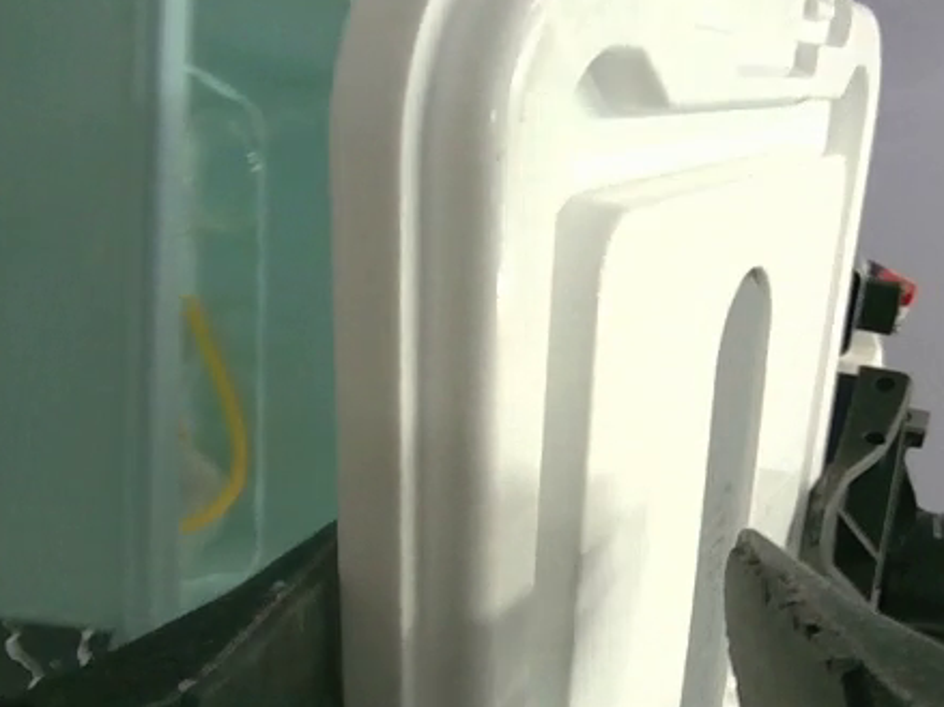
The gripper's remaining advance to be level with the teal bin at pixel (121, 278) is 5.5 in.
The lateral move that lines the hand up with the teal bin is 5.4 in left.
